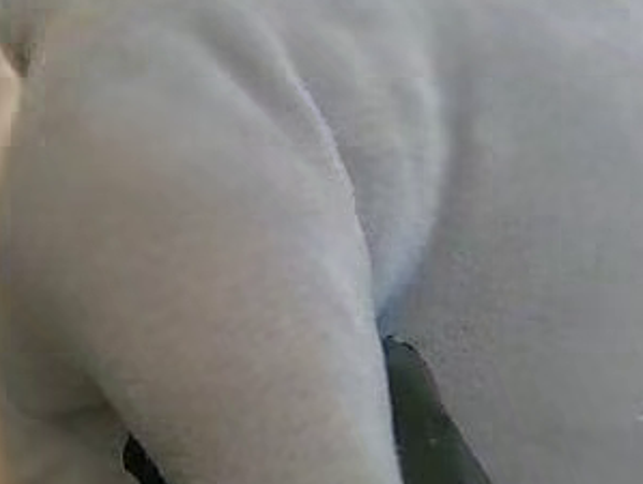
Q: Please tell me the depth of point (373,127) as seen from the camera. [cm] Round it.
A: 11 centimeters
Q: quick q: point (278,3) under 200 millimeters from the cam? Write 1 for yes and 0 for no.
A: 1
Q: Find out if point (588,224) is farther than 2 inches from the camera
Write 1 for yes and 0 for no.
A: 1
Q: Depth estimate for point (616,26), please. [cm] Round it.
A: 14 centimeters
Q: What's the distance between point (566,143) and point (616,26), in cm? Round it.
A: 3 centimeters
